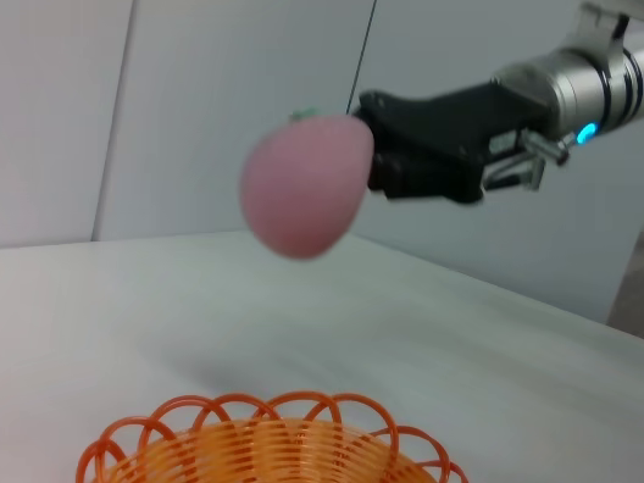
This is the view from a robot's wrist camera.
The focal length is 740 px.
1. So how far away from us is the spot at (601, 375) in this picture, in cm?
Maybe 65.8cm.
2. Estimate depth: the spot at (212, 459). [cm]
It's about 32.4cm away.
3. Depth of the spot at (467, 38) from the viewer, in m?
Looks like 0.908m.
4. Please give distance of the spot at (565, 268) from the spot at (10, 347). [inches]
~26.2in
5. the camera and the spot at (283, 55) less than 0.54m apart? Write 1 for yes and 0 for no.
0
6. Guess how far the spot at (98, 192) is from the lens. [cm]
The camera is 65.6cm from the spot at (98, 192).
